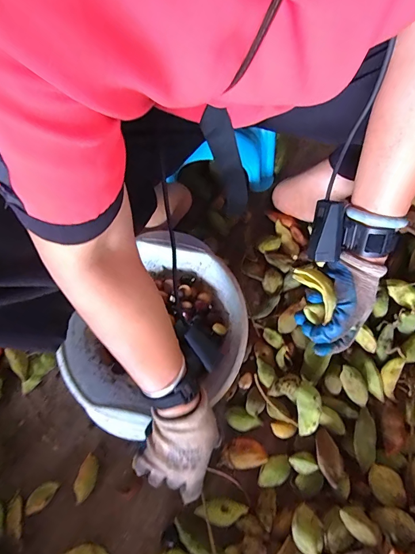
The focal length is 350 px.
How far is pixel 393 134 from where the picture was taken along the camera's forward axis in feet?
1.104

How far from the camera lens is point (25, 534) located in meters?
0.497

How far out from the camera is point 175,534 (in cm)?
49.3

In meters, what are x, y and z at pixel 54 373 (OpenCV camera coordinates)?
(-0.251, 0.159, 0.581)

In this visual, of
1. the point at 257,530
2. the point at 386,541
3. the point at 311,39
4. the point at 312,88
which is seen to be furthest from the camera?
the point at 257,530

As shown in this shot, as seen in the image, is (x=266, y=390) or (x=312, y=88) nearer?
(x=312, y=88)

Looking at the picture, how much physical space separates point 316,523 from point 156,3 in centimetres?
55.2

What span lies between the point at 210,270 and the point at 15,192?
0.362 m

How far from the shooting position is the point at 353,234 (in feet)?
1.314

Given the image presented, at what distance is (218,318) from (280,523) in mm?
296

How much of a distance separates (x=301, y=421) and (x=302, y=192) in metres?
0.347

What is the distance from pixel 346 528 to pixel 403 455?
0.126m

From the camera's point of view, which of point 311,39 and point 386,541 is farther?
point 386,541

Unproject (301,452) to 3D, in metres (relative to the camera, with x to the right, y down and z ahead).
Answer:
(0.134, 0.250, 0.495)

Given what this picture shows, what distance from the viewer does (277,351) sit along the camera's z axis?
0.555 meters

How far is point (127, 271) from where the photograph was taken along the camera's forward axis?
0.310 m

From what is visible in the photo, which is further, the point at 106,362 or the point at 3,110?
the point at 106,362

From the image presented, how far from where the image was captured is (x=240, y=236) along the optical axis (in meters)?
0.629

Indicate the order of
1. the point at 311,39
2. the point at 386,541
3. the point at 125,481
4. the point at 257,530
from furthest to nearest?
the point at 125,481, the point at 257,530, the point at 386,541, the point at 311,39

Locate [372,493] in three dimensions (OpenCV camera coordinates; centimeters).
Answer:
(21.9, 28.8, 45.9)

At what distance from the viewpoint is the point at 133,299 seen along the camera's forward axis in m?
0.314

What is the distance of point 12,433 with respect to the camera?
55.0 centimetres

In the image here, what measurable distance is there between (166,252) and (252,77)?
364 mm
